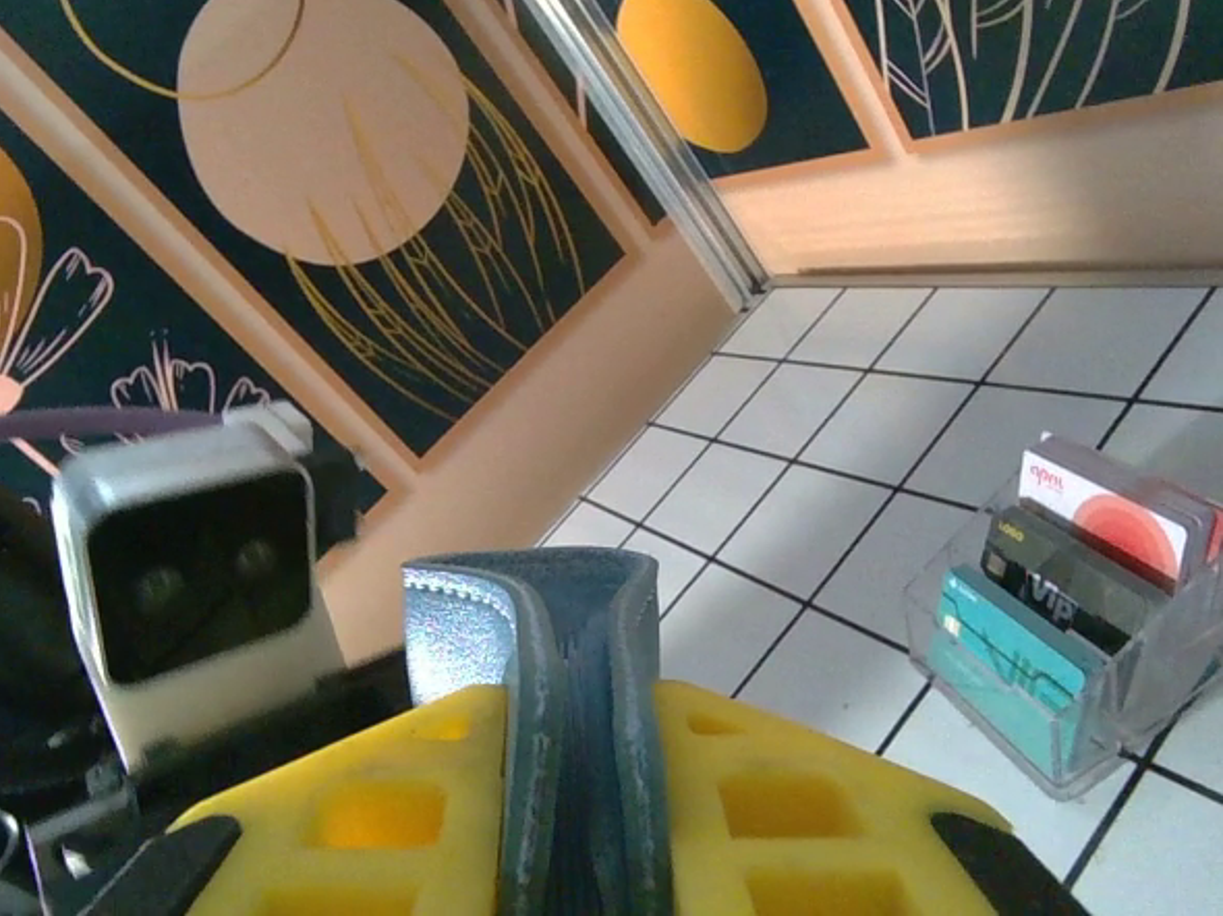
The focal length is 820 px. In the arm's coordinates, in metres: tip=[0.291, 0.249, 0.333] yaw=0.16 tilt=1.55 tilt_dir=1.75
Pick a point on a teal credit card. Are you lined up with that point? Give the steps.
Teal credit card: at (1004, 657)
Spot straight below the gripper: (577, 729)
Error right in the picture ≈ 0.053 m
Error up in the picture ≈ 0.214 m
Picture right, in the arm's axes = (cos(yaw), sin(yaw)) = (cos(0.16), sin(0.16)) = (0.987, 0.159)
Picture up, in the arm's axes = (-sin(yaw), cos(yaw)) = (-0.159, 0.987)
Move = error right × picture right + error up × picture up = 0.053 × (0.987, 0.159) + 0.214 × (-0.159, 0.987) = (0.018, 0.220) m
Target = tip + move = (0.291, 0.249) + (0.018, 0.220) = (0.309, 0.469) m
Length of the move = √(0.018² + 0.220²) = 0.221 m
Lined up (within 0.02 m)? 0.221 ≥ 0.02, so no
